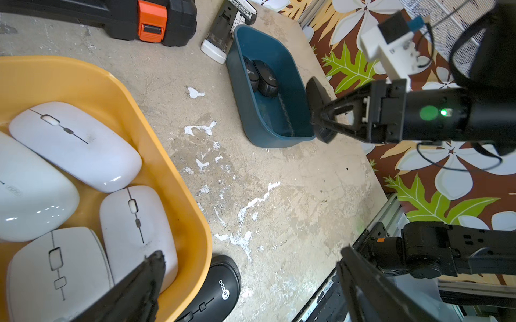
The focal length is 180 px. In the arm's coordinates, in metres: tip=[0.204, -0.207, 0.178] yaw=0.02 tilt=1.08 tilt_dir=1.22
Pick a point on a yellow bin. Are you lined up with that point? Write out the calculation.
Yellow bin: at (95, 86)
Spot straight below the gripper: (188, 261)
Error right in the picture ~ -0.129 m
Error up in the picture ~ 0.158 m
Picture right, in the arm's axes = (cos(yaw), sin(yaw)) = (cos(0.02), sin(0.02)) = (1.000, 0.020)
Picture up, in the arm's axes = (-sin(yaw), cos(yaw)) = (-0.020, 1.000)
Move = error right * picture right + error up * picture up = -0.129 * (1.000, 0.020) + 0.158 * (-0.020, 1.000) = (-0.132, 0.155) m
New position = tip + move = (0.204, -0.207) + (-0.132, 0.155) = (0.072, -0.052) m
Distance to move = sqrt((-0.132)**2 + 0.155**2) = 0.204 m
Lined up (within 0.02 m)? 0.204 >= 0.02, so no
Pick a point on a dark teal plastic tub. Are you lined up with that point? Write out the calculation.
Dark teal plastic tub: at (275, 119)
Spot straight below the gripper: (188, 261)
Error right in the picture ~ 0.158 m
Error up in the picture ~ 0.272 m
Picture right, in the arm's axes = (cos(yaw), sin(yaw)) = (cos(0.02), sin(0.02)) = (1.000, 0.020)
Picture up, in the arm's axes = (-sin(yaw), cos(yaw)) = (-0.020, 1.000)
Move = error right * picture right + error up * picture up = 0.158 * (1.000, 0.020) + 0.272 * (-0.020, 1.000) = (0.153, 0.275) m
New position = tip + move = (0.204, -0.207) + (0.153, 0.275) = (0.357, 0.068) m
Distance to move = sqrt(0.153**2 + 0.275**2) = 0.315 m
Lined up (within 0.02 m)? 0.315 >= 0.02, so no
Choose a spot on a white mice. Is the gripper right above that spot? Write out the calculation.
White mice: at (54, 129)
Spot straight below the gripper: (188, 261)
Error right in the picture ~ -0.145 m
Error up in the picture ~ 0.107 m
Picture right, in the arm's axes = (cos(yaw), sin(yaw)) = (cos(0.02), sin(0.02)) = (1.000, 0.020)
Picture up, in the arm's axes = (-sin(yaw), cos(yaw)) = (-0.020, 1.000)
Move = error right * picture right + error up * picture up = -0.145 * (1.000, 0.020) + 0.107 * (-0.020, 1.000) = (-0.147, 0.104) m
New position = tip + move = (0.204, -0.207) + (-0.147, 0.104) = (0.057, -0.103) m
Distance to move = sqrt((-0.147)**2 + 0.104**2) = 0.180 m
Lined up (within 0.02 m)? 0.180 >= 0.02, so no
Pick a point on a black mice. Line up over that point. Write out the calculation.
Black mice: at (267, 84)
Spot straight below the gripper: (188, 261)
Error right in the picture ~ 0.119 m
Error up in the picture ~ 0.326 m
Picture right, in the arm's axes = (cos(yaw), sin(yaw)) = (cos(0.02), sin(0.02)) = (1.000, 0.020)
Picture up, in the arm's axes = (-sin(yaw), cos(yaw)) = (-0.020, 1.000)
Move = error right * picture right + error up * picture up = 0.119 * (1.000, 0.020) + 0.326 * (-0.020, 1.000) = (0.112, 0.328) m
New position = tip + move = (0.204, -0.207) + (0.112, 0.328) = (0.316, 0.121) m
Distance to move = sqrt(0.112**2 + 0.328**2) = 0.347 m
Lined up before the move (within 0.02 m)? 0.347 >= 0.02, so no
